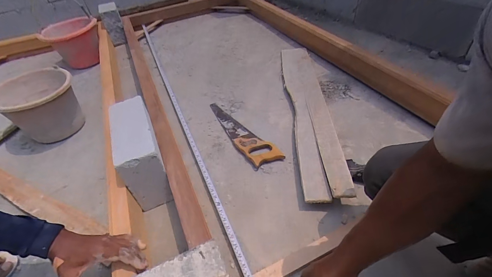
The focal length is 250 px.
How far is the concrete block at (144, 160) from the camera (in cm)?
74.9
